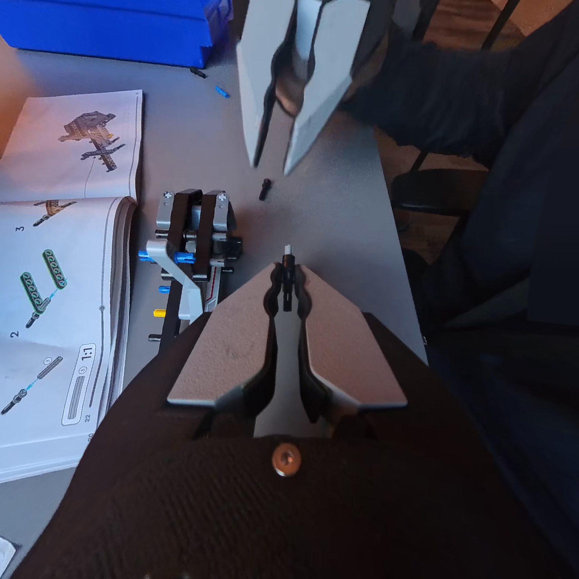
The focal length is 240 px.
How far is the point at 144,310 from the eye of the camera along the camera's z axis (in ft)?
0.584

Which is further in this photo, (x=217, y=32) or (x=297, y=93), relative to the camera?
(x=217, y=32)

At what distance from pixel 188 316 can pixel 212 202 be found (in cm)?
7.3

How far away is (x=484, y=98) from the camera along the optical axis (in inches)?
9.89

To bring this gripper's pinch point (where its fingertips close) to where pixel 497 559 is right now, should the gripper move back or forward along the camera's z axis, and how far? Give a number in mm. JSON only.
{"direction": "back", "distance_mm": 114}

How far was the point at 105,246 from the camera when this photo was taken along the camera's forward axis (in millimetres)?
173

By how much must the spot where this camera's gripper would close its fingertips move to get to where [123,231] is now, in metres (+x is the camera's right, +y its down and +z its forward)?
(-0.129, -0.030, 0.037)

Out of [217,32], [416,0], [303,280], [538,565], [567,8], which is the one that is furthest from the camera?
[416,0]

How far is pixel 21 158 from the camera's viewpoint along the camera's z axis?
9.33 inches

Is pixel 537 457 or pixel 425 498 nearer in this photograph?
pixel 425 498

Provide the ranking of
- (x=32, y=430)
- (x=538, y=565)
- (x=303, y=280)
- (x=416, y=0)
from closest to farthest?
(x=538, y=565) < (x=303, y=280) < (x=32, y=430) < (x=416, y=0)

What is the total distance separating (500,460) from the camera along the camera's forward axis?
0.615 ft

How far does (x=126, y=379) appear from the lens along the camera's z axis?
15.6 centimetres

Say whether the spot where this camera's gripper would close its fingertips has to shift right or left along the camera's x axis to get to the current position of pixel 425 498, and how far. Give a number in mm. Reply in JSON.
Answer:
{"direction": "right", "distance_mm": 25}

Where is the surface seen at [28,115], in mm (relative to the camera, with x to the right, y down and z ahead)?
(-289, -193, 269)

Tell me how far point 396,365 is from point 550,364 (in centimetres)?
14.8

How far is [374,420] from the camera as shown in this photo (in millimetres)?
60

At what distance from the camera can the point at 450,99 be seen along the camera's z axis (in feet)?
0.828

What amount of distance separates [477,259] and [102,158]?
0.371m

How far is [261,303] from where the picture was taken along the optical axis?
0.099 metres

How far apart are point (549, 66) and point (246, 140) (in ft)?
0.873

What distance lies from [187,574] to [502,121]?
389 millimetres

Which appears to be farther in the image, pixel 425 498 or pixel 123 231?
pixel 123 231

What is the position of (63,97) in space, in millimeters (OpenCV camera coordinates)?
(-268, -227, 288)

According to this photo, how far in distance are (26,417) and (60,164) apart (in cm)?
22.8

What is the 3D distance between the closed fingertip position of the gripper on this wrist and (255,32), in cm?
13.0

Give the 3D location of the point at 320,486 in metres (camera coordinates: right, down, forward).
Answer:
(0.006, 0.037, 0.046)
